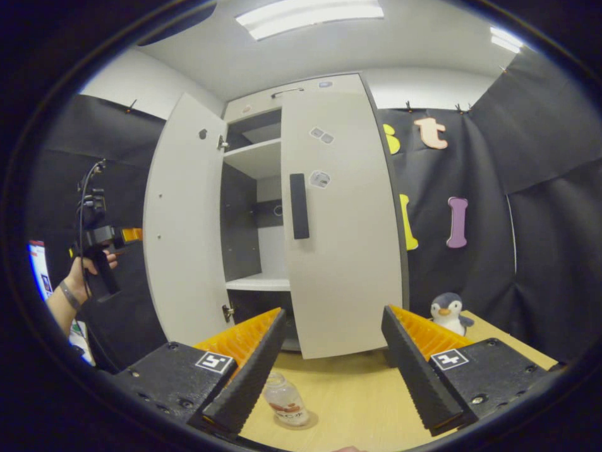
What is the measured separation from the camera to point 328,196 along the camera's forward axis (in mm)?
465

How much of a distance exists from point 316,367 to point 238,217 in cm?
63.1

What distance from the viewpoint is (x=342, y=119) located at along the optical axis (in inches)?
18.95

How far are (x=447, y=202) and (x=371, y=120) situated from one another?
2.232ft

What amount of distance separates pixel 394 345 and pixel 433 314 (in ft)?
1.775

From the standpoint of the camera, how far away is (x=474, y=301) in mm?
749

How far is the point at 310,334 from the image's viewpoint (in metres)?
0.440

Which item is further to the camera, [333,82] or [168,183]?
[333,82]

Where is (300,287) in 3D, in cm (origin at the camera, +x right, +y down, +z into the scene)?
(-0.4, 16.4, 45.9)

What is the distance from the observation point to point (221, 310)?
0.534 metres

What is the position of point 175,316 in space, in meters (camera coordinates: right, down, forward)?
(-0.300, 0.229, 0.357)

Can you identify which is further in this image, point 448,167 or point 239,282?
point 448,167

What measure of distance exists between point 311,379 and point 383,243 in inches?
18.59

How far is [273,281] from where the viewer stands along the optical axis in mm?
611

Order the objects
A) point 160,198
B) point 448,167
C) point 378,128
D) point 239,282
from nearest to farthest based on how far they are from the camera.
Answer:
point 160,198
point 378,128
point 239,282
point 448,167

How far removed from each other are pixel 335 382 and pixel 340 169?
63.7cm

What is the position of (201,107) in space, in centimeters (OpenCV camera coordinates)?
(-32.1, -40.6, 46.0)

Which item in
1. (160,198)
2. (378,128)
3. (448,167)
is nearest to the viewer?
(160,198)

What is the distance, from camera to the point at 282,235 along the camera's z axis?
2.732 ft

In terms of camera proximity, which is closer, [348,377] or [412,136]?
[348,377]

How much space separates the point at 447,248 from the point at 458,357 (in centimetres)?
102.3

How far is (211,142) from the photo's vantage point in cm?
54.7

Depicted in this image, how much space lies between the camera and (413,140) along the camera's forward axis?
895mm
